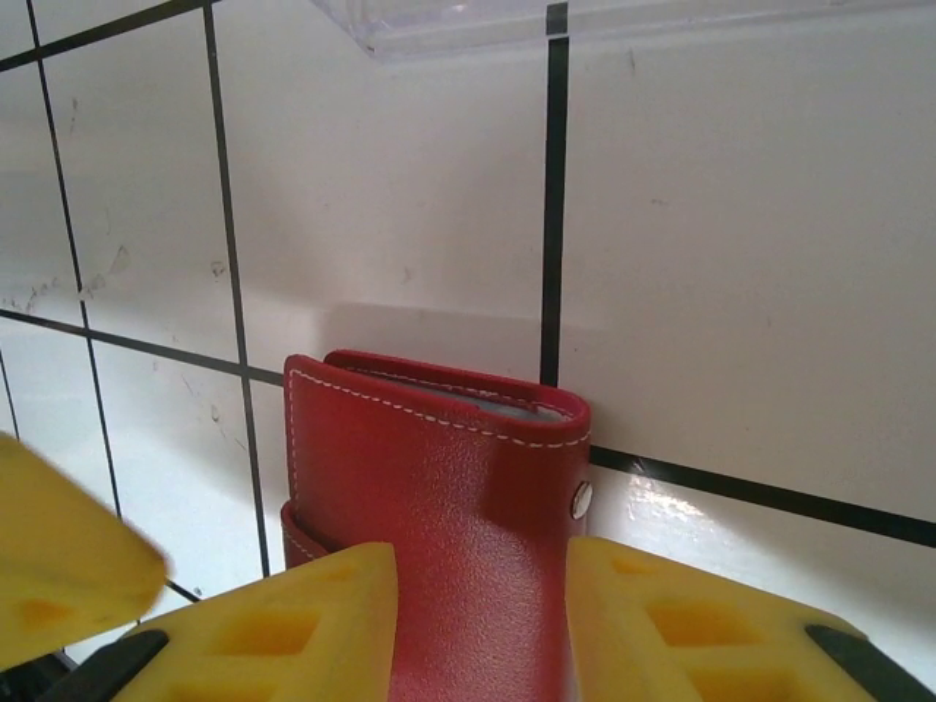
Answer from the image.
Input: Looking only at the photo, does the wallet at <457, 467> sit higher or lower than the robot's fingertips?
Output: In the photo, the wallet at <457, 467> appears higher than the robot's fingertips.
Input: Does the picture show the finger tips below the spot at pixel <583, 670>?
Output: No.
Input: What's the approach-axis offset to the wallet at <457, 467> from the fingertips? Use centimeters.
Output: Moving straight along its axis, the tool tip reaches the level of the wallet at <457, 467> after 1.9 cm.
